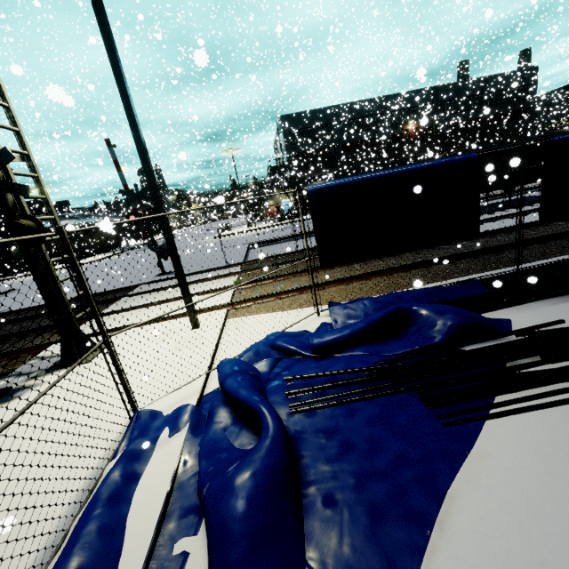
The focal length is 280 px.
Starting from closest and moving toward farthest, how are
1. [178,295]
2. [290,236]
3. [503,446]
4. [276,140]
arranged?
[503,446] → [178,295] → [290,236] → [276,140]

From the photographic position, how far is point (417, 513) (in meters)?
2.61

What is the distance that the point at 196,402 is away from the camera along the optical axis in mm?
4848

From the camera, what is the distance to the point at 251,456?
2988mm

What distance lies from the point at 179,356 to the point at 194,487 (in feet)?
11.1

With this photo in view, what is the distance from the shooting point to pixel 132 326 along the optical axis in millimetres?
4512

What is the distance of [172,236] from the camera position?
7.03 meters

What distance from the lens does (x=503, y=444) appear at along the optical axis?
313 cm

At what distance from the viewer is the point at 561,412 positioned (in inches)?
132

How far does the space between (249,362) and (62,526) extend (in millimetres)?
3208

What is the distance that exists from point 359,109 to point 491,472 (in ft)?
168

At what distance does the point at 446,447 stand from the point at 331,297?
5.31 meters

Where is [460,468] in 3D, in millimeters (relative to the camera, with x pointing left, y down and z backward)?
(-1844, 1918, -2973)

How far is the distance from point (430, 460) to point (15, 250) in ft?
185

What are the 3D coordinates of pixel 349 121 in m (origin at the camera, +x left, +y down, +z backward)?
(-10.21, -25.48, -44.44)

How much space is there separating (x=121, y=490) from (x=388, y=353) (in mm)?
4179

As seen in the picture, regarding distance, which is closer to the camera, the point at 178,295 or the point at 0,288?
the point at 178,295

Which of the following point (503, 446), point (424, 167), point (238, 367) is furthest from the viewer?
point (424, 167)

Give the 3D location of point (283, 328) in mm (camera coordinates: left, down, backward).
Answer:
(33, 1085, -7012)

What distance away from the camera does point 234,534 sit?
2422 mm

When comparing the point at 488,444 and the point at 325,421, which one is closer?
the point at 488,444

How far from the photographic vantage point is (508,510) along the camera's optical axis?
2539 millimetres
